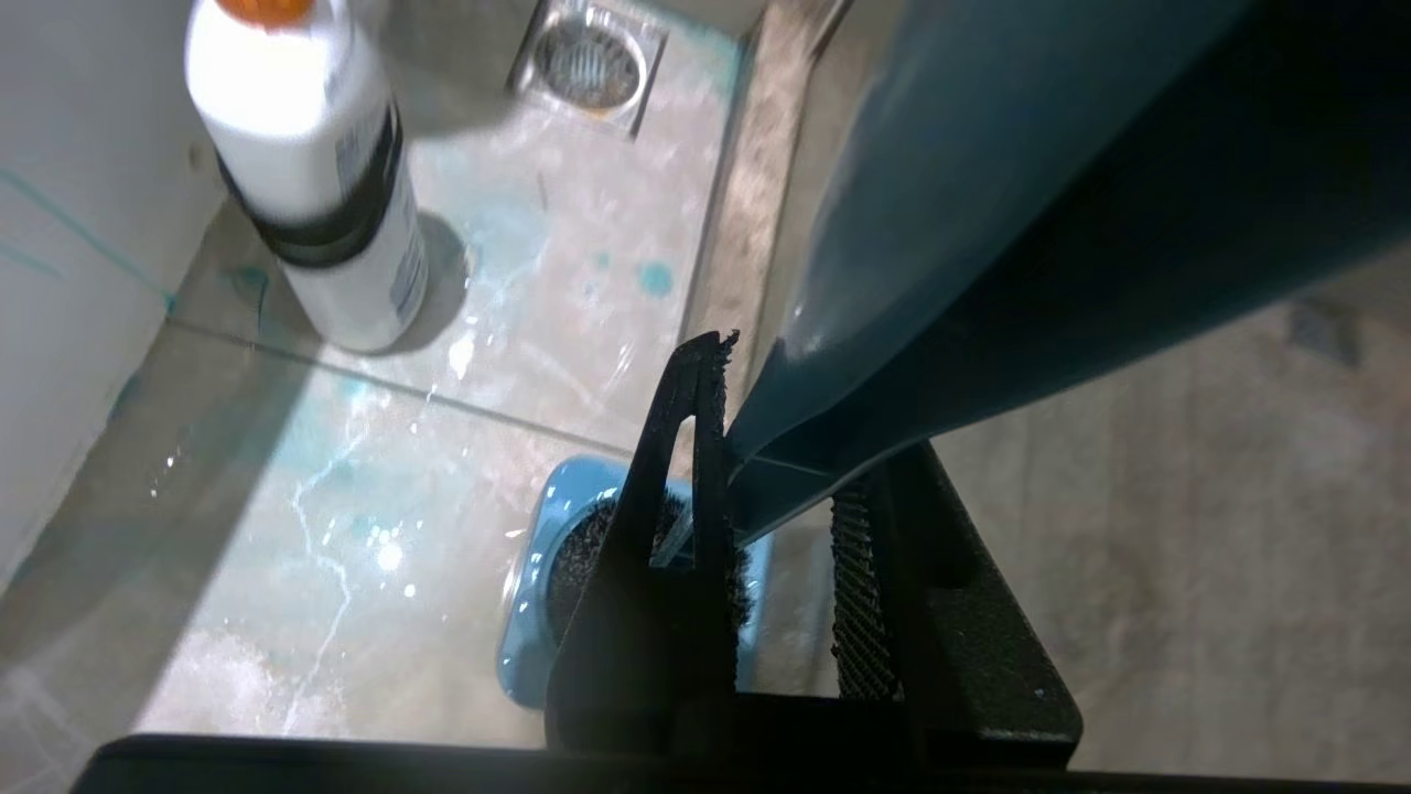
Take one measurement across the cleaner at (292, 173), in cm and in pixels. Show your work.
True span ≈ 7.8 cm
Edge pixels: (230, 190), (403, 144)
Span in the image = √((403 - 230)² + (190 - 144)²) = 179 px
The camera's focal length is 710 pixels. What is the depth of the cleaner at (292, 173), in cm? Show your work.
Depth = focal length · true span / span in the image = 710 · 7.8 / 179 = 30.9 cm
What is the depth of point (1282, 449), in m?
0.648
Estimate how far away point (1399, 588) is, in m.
0.641
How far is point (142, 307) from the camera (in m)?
0.410
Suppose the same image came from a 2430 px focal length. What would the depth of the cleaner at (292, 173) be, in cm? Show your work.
Depth = focal length · true span / span in the image = 2430 · 7.8 / 179 = 105.9 cm
